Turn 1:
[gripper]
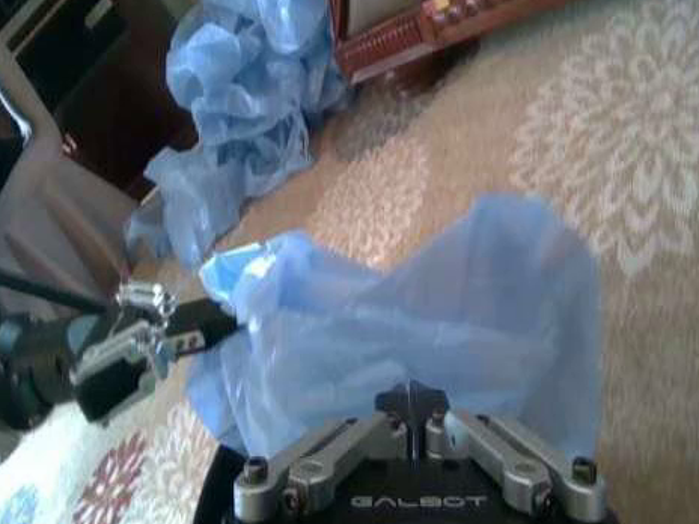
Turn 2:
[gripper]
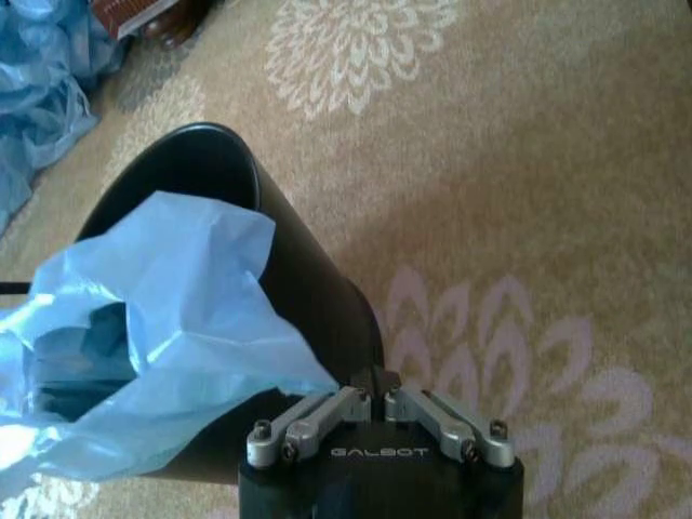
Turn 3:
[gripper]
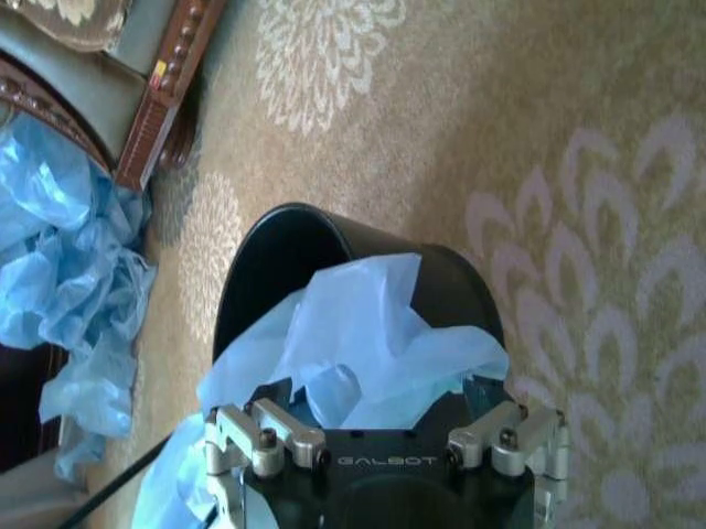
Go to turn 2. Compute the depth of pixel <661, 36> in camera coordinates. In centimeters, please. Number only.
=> 44.2
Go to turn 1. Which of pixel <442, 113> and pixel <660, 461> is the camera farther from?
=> pixel <442, 113>
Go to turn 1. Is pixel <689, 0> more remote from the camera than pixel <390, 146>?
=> no
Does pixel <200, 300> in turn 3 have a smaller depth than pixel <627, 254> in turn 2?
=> no
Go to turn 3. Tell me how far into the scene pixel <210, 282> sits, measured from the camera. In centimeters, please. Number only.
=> 91.1
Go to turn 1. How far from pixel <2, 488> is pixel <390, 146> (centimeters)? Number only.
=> 128.2
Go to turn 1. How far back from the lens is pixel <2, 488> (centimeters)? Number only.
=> 141.4
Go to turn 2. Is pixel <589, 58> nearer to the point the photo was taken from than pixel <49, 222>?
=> yes
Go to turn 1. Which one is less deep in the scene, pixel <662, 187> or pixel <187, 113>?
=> pixel <662, 187>
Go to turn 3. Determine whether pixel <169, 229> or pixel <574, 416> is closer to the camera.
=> pixel <574, 416>
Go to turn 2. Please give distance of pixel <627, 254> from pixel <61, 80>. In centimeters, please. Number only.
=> 132.8
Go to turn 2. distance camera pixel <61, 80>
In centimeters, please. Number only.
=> 98.8
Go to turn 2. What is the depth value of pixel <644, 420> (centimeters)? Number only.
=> 32.9
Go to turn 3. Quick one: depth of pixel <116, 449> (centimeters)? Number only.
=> 125.4
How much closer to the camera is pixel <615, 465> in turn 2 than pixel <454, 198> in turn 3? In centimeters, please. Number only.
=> 17.1
